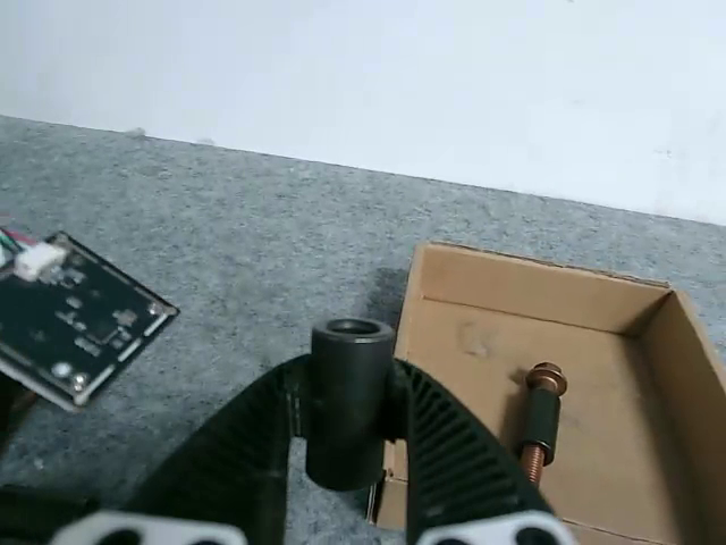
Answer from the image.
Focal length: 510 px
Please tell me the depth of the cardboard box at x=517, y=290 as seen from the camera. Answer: From the lens, the cardboard box at x=517, y=290 is about 0.308 m away.
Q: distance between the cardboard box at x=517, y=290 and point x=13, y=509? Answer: The vector from the cardboard box at x=517, y=290 to point x=13, y=509 has a length of 0.262 m.
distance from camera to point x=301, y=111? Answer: From the viewpoint of this photo, point x=301, y=111 is 0.441 m away.
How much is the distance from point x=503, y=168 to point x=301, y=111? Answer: The vector from point x=503, y=168 to point x=301, y=111 has a length of 0.183 m.
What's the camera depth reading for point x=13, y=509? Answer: From the viewpoint of this photo, point x=13, y=509 is 0.186 m away.
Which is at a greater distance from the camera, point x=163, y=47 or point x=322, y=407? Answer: Of the two, point x=163, y=47 and point x=322, y=407, the farther is point x=163, y=47.
